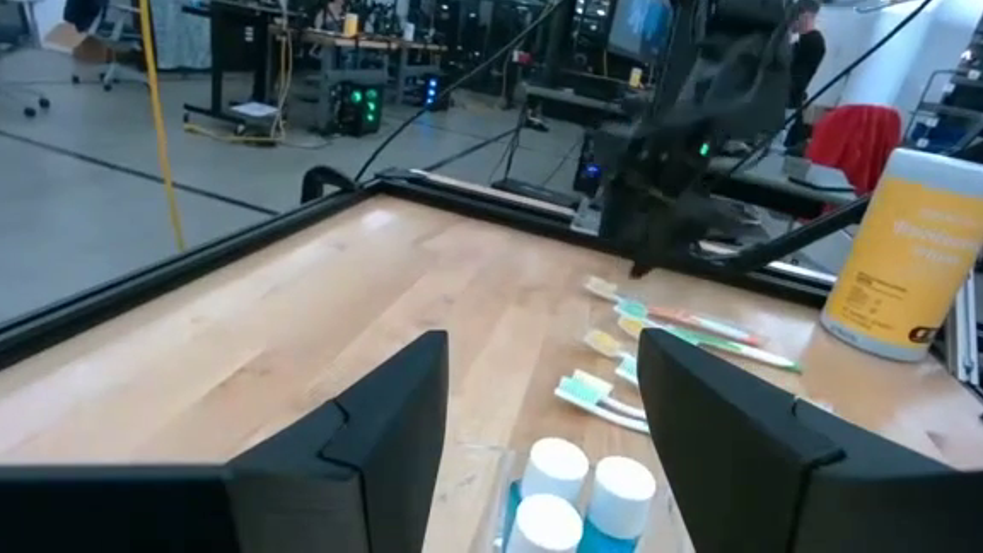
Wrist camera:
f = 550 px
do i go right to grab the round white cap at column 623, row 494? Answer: Yes
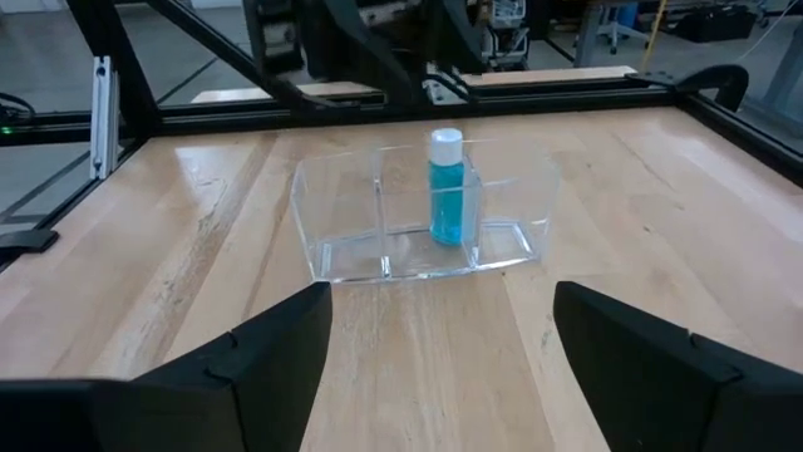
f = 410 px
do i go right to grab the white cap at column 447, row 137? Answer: Yes
